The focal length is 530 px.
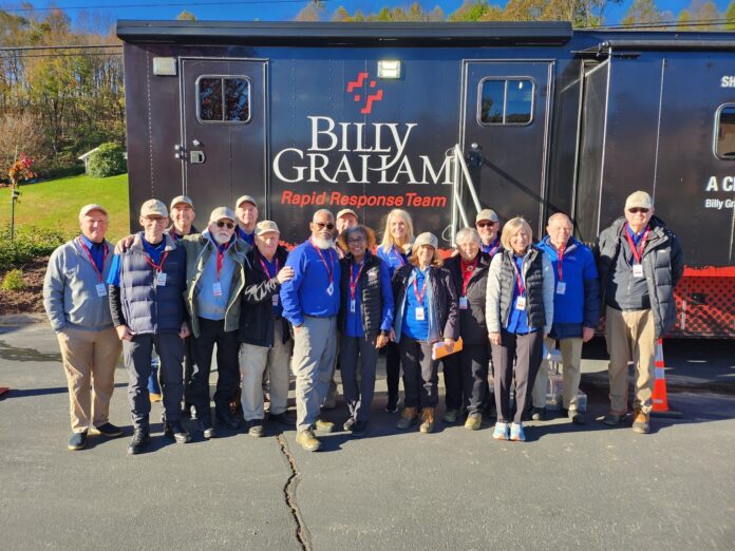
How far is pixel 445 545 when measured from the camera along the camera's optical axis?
2.87m

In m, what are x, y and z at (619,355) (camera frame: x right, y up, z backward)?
(2.13, -0.68, -4.53)

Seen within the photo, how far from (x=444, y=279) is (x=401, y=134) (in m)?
2.41

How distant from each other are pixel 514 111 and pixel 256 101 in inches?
114

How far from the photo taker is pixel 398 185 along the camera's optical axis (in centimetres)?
610

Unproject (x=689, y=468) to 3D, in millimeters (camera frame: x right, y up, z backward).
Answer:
(2259, -1354, -3756)

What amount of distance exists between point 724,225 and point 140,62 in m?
6.55

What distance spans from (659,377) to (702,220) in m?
1.94

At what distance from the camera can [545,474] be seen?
12.0 feet

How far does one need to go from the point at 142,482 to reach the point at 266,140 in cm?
386

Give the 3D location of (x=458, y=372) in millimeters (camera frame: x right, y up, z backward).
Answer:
(780, -825, -4566)

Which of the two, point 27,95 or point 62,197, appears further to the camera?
point 27,95

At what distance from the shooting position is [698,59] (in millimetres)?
5438

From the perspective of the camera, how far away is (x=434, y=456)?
155 inches

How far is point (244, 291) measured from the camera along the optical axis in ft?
13.7

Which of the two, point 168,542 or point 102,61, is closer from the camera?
point 168,542

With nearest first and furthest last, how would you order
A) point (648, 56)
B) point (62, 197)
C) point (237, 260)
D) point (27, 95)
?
point (237, 260) < point (648, 56) < point (62, 197) < point (27, 95)

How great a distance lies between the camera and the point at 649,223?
176 inches

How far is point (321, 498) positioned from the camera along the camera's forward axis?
11.0 feet

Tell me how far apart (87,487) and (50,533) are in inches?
20.0

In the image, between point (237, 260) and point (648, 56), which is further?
point (648, 56)

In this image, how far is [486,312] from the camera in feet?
13.9

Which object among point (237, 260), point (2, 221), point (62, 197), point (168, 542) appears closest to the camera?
point (168, 542)
